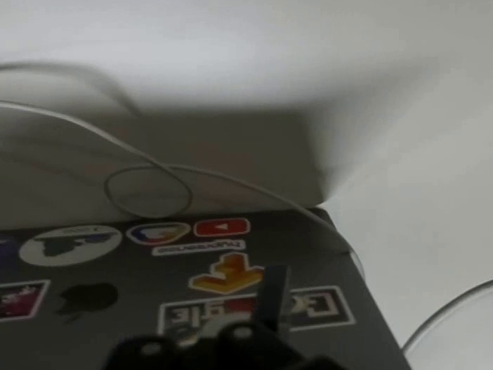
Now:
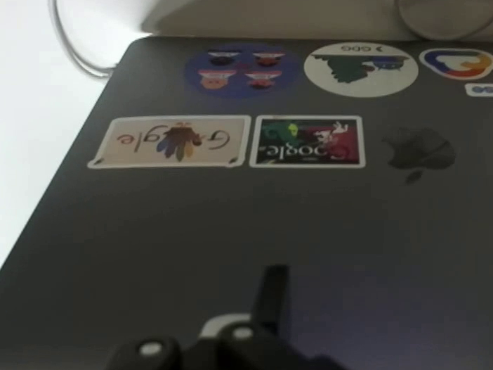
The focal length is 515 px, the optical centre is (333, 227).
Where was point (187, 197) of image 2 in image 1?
out of view
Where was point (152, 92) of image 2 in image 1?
out of view
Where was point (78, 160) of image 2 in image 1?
out of view
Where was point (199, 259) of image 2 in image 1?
out of view
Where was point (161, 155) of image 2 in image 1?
out of view
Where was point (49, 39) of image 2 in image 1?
out of view
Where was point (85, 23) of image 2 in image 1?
out of view
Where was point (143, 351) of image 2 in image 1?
on the gripper
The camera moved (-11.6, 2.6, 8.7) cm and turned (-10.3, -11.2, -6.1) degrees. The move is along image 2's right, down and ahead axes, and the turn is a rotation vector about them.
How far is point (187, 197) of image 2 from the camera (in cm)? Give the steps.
Same point in image 1: out of view, so can't triangulate
Depth ≈ 20.1 cm
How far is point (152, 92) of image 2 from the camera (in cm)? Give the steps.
Same point in image 1: out of view, so can't triangulate
Depth ≈ 25.1 cm
